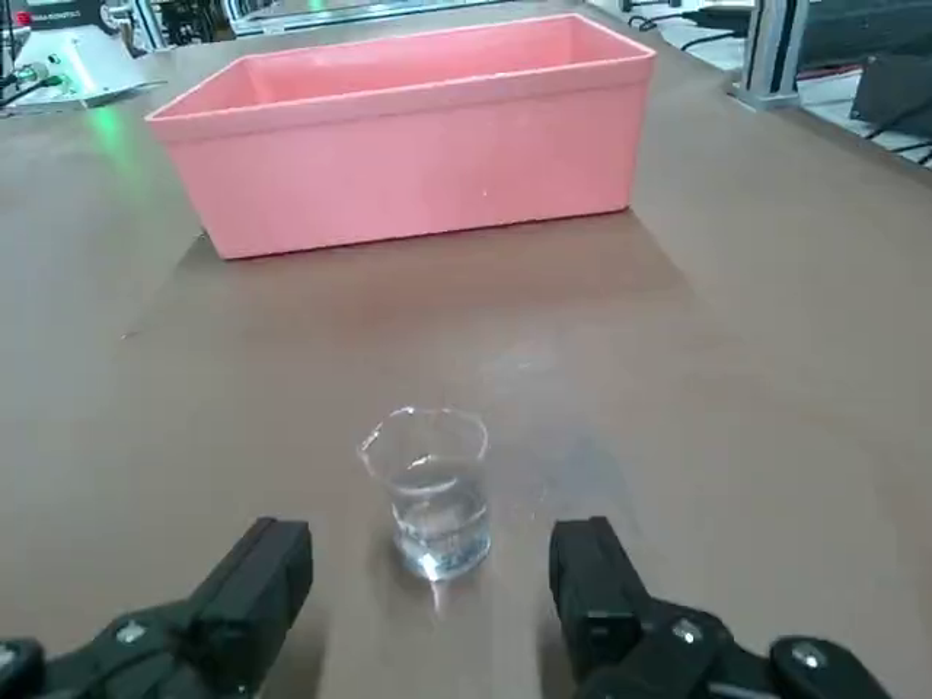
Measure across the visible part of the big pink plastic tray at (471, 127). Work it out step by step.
Real size ~ 30.2 cm
Edge pixels: (175, 164), (644, 105)
Size in pixels = sqrt((644 - 175)**2 + (164 - 105)**2) = 473 px
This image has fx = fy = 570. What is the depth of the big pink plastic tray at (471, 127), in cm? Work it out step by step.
Distance from the camera = focal length * real size / size in pixels = 570 * 30.2 / 473 = 36.4 cm
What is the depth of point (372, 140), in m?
0.356
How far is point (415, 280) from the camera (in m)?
0.358
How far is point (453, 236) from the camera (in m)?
0.404
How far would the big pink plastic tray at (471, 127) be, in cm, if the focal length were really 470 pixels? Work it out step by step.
Distance from the camera = focal length * real size / size in pixels = 470 * 30.2 / 473 = 30.0 cm
